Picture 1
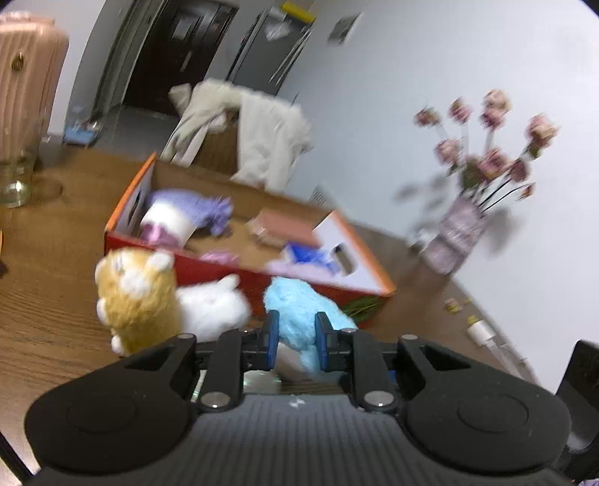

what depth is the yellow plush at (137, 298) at I'd estimate 13.7 cm.
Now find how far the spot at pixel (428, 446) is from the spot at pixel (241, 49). 313.0 cm or so.
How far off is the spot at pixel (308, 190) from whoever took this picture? I'd estimate 174.2 cm.
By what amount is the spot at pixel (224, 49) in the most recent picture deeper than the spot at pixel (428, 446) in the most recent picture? Estimated 340.8 cm.
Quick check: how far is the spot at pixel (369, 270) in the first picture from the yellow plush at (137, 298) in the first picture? Estimated: 31.5 cm.
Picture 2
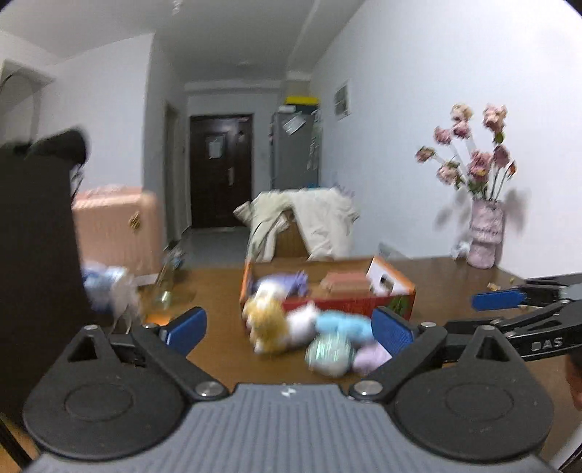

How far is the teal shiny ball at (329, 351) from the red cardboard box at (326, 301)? Roughly 12.1 cm in a straight line.
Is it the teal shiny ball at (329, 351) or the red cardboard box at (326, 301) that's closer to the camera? The teal shiny ball is nearer the lens.
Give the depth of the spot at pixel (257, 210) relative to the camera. Looks like 133.2 cm.
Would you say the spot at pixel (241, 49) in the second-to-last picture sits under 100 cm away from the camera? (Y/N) N
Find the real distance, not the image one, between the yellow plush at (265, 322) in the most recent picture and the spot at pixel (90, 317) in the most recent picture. Around 30.0 cm.
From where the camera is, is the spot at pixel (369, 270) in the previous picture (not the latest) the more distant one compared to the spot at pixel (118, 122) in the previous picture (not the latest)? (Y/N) N
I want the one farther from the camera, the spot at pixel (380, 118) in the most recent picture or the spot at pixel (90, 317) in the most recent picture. The spot at pixel (380, 118) in the most recent picture is farther.
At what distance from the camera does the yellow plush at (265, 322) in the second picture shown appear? About 37.0 cm from the camera.
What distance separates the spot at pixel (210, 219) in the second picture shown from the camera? The spot at pixel (210, 219) in the second picture shown sits about 484.8 cm away.
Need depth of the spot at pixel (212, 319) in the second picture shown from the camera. Roughly 51.2 cm from the viewpoint.
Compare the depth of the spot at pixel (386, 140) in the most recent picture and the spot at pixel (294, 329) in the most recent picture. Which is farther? That's the spot at pixel (386, 140) in the most recent picture.
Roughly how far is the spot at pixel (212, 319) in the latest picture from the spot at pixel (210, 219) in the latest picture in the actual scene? About 456.8 cm apart.
